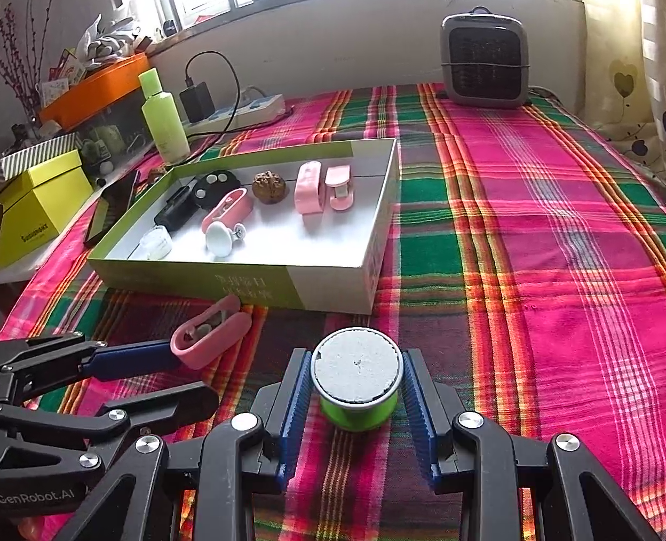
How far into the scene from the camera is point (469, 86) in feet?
1.163

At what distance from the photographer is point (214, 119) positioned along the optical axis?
0.490 m

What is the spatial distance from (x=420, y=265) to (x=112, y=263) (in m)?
0.223

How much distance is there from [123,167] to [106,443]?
0.649 meters

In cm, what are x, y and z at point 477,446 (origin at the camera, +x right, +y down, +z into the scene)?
(3.4, 4.2, 6.5)

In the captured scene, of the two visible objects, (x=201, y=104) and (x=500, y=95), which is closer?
(x=500, y=95)

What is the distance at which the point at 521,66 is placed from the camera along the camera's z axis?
1.000 feet

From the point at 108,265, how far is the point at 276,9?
586 mm

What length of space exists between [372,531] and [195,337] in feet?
0.438

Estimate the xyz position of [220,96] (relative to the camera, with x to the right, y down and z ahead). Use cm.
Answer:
(-25.6, -38.9, 63.2)

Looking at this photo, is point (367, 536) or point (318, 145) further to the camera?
point (318, 145)

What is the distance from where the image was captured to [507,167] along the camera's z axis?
0.250 meters

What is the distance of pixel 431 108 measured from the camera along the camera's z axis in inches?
15.29

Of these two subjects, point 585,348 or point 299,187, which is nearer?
point 585,348

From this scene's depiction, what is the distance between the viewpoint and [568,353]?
126 millimetres

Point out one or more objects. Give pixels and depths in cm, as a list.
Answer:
- cloth (569,238): 17.7 cm

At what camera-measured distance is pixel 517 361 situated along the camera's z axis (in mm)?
132

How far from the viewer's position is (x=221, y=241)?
226 millimetres
